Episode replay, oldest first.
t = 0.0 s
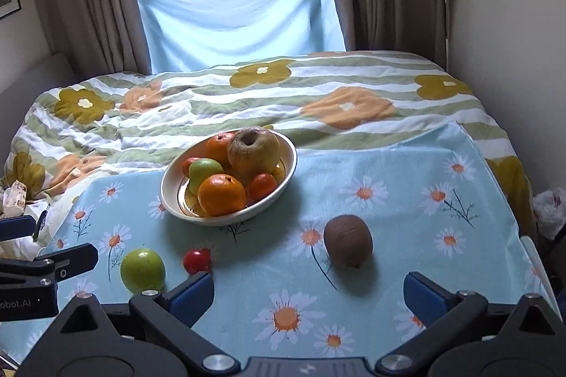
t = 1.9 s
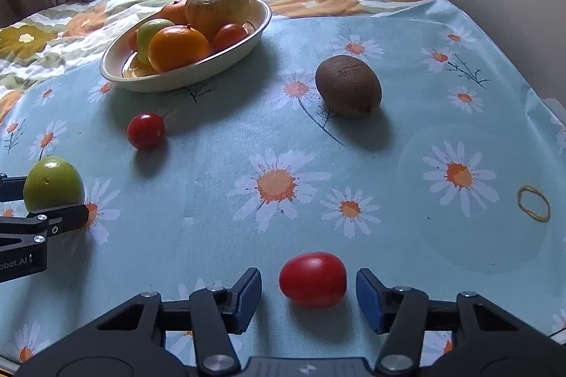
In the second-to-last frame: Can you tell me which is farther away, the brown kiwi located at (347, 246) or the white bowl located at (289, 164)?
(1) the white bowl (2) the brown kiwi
(1)
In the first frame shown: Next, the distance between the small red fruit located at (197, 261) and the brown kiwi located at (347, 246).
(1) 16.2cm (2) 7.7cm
(1)
